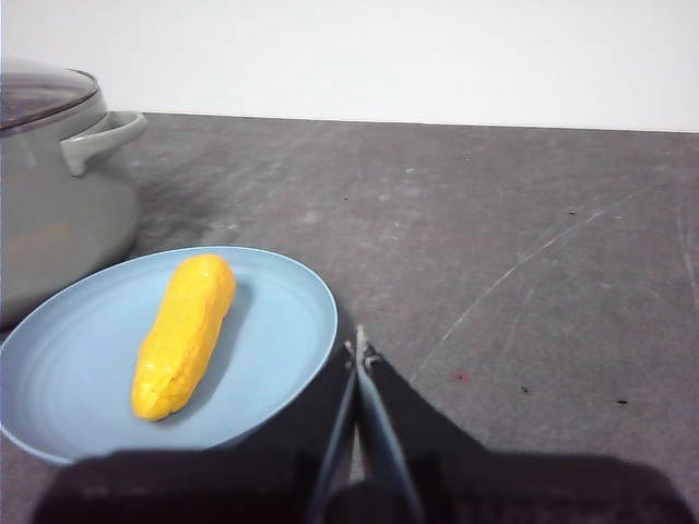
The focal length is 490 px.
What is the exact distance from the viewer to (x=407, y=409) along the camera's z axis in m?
0.092

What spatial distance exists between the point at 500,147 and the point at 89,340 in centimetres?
51.8

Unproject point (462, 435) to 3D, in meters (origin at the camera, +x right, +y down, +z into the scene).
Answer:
(0.018, 0.030, 0.086)

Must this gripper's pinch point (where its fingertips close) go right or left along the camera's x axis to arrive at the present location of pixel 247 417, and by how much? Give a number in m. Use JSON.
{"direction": "left", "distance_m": 0.060}

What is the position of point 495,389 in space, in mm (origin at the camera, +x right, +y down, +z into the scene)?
(79, 75, 286)

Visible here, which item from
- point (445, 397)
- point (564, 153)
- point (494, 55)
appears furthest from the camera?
point (494, 55)

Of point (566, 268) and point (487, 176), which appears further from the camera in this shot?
point (487, 176)

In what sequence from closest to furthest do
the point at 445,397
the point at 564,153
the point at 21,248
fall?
the point at 445,397 < the point at 21,248 < the point at 564,153

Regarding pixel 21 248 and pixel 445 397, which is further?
pixel 21 248

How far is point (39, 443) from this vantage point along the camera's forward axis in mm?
243

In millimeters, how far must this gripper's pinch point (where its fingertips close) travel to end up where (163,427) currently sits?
177

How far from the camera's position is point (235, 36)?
2.370ft

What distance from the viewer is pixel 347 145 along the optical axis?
66.4 centimetres

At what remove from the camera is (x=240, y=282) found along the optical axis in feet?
1.229

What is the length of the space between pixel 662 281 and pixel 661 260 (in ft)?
0.105

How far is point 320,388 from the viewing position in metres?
0.101

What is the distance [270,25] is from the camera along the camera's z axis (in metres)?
0.704

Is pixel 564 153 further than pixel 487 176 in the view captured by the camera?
Yes

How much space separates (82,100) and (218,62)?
0.450 meters

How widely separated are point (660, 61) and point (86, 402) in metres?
0.722

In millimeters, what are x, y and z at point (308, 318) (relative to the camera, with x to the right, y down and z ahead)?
(-34, 40, 335)

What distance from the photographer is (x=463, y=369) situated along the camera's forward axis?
0.300 metres

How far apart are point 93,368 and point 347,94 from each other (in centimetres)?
55.4

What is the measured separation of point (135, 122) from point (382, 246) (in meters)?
0.214

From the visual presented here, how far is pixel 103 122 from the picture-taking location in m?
0.356

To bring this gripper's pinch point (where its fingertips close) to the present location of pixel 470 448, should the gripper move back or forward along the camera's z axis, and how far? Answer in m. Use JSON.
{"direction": "back", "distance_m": 0.055}

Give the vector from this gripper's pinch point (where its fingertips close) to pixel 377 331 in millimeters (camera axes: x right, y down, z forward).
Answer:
(13, 22, 199)
